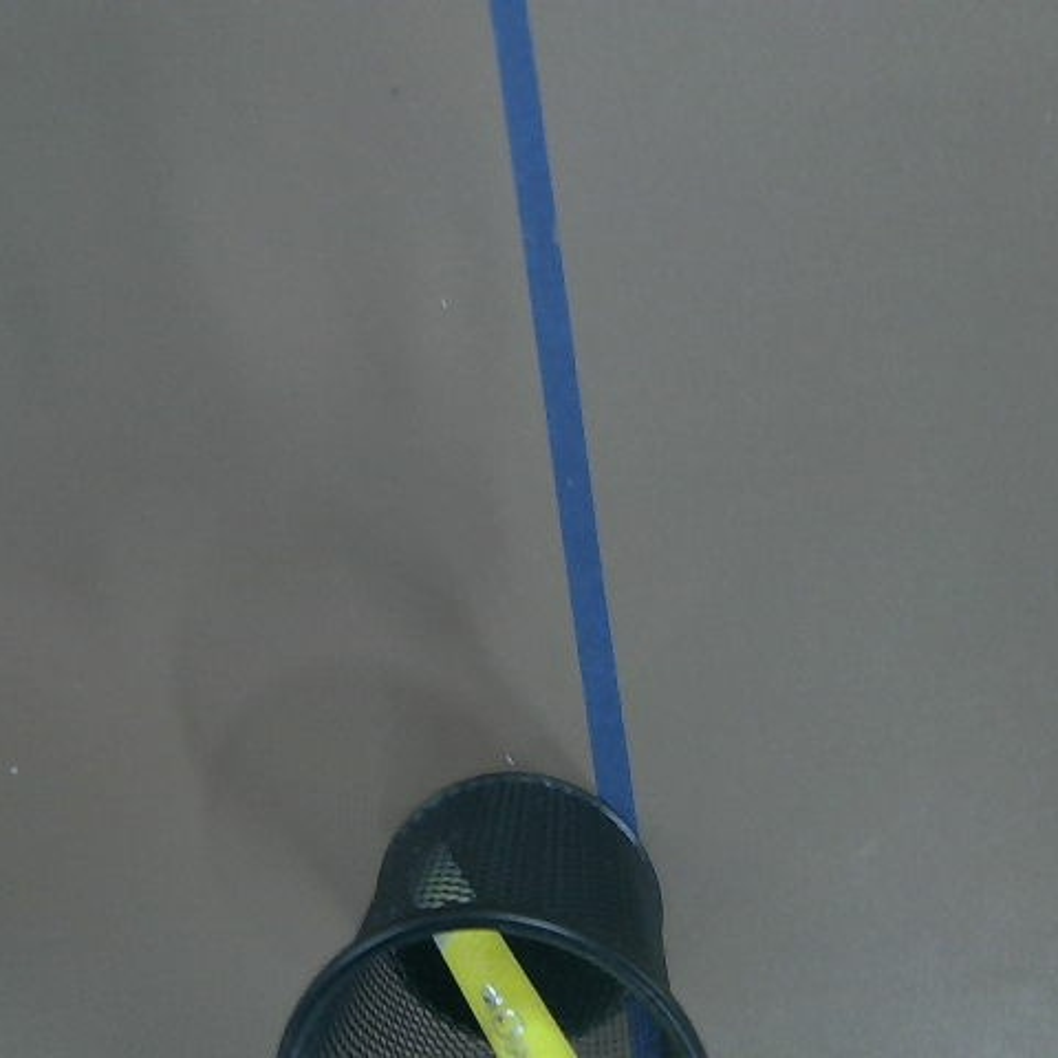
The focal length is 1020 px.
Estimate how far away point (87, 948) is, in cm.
31.9
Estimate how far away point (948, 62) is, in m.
0.27
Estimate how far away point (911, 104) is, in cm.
26.8
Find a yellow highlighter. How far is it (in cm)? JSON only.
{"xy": [516, 1023], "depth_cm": 25.1}
